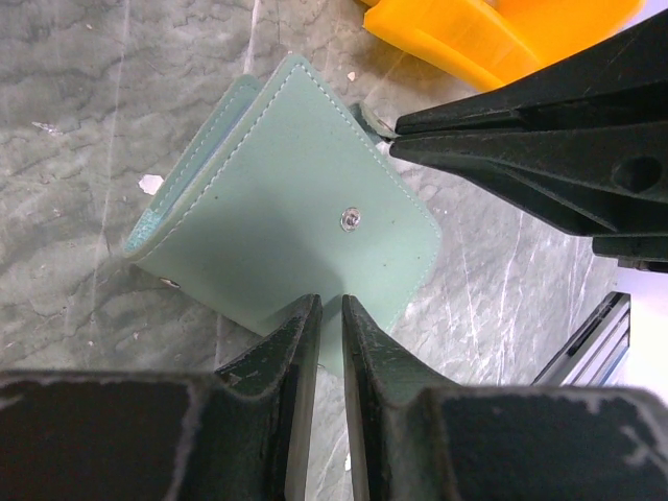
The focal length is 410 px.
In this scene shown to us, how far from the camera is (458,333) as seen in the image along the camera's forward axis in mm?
257

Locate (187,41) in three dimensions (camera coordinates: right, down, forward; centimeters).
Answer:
(-4.7, -6.8, 13.0)

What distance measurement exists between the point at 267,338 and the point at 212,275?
36 millimetres

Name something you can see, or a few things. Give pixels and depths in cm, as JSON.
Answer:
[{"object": "table", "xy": [84, 125], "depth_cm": 11.4}, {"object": "holder", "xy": [303, 209], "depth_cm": 13.4}]

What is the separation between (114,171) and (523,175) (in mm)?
123

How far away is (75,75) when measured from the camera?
11.1 cm

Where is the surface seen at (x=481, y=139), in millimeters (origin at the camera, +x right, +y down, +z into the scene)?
(45, -34, 122)

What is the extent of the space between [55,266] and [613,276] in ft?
1.761

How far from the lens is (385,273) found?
163 millimetres

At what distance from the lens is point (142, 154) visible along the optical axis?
0.410 ft

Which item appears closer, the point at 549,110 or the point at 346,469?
the point at 549,110

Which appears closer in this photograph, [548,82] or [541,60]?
[548,82]

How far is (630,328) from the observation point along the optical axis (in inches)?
20.99

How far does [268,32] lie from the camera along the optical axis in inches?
5.84

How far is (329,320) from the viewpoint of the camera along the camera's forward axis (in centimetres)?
15.6

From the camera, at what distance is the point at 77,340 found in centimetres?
11.9

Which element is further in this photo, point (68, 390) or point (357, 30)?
point (357, 30)

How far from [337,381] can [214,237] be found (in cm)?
10.2
